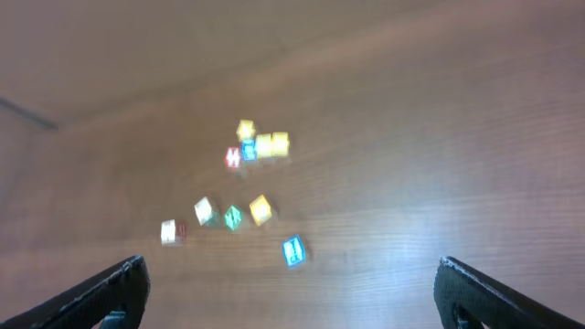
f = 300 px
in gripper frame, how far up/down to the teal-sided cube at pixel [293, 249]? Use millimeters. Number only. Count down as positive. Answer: 224
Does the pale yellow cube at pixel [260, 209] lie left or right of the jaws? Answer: left
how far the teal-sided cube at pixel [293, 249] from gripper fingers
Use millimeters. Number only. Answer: 351
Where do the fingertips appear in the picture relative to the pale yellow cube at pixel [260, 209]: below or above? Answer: below
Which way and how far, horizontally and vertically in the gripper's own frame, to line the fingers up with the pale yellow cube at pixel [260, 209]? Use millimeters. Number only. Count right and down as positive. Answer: (-49, 197)
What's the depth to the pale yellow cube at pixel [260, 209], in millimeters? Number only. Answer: 481
